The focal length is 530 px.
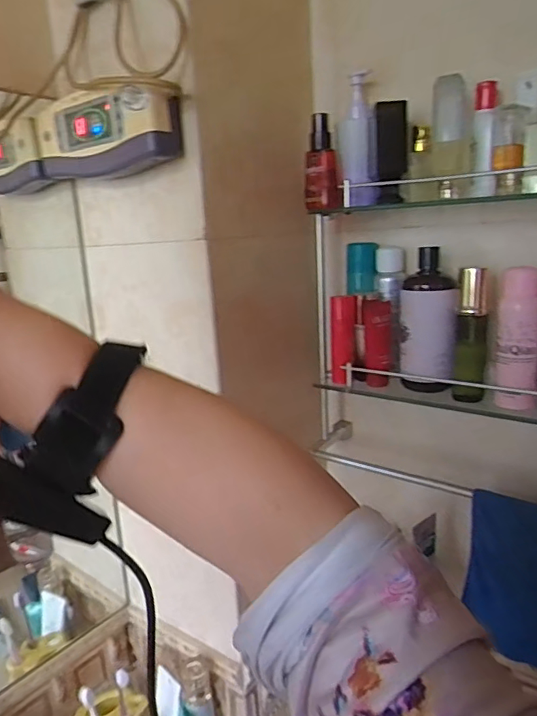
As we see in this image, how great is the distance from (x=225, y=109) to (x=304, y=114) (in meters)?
0.110

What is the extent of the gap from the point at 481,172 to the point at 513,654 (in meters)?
0.605

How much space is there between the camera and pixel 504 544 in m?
0.643

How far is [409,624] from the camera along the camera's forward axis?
226mm

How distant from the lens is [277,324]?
2.450 ft

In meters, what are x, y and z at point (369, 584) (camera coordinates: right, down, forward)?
(0.046, 0.102, 0.238)

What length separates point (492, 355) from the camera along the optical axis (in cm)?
62.4

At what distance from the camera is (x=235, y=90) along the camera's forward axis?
63.6 cm

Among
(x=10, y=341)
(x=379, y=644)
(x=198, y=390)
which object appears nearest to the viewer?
(x=379, y=644)

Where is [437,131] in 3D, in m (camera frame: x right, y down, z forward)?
(0.191, -0.256, 0.595)

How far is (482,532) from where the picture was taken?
0.659m

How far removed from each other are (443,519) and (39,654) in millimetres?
728

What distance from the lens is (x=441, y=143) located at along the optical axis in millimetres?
598

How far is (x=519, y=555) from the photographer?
63.4cm

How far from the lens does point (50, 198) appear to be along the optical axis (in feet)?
2.585

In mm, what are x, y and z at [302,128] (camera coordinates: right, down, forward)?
(44, -296, 678)

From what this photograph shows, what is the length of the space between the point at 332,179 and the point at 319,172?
23 millimetres

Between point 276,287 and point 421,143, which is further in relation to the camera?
point 276,287

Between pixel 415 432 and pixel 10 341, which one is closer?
pixel 10 341

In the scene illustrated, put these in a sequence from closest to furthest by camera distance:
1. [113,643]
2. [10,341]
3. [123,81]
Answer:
[10,341]
[123,81]
[113,643]

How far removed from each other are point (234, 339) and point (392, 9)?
0.492 metres

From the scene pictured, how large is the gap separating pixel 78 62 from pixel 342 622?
74.3 centimetres

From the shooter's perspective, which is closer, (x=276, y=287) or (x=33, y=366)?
(x=33, y=366)
